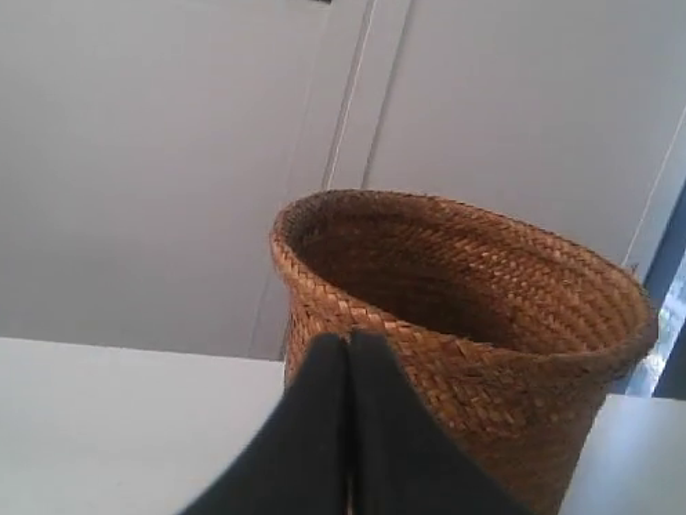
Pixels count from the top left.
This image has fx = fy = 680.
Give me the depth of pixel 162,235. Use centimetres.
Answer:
The range from the camera to pixel 162,235 is 103.1 cm.
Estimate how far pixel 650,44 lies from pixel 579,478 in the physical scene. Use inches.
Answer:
Pixel 579,478 and pixel 650,44 sit about 25.7 in from each other.
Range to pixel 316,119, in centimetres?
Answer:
Along the camera's viewing axis, pixel 316,119 is 97.3 cm out.
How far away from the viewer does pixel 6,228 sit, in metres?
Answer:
From where the picture was taken, pixel 6,228 is about 0.998 m away.
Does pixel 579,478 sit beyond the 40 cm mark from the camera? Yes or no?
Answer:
Yes.
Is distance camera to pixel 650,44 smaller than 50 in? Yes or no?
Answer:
Yes.
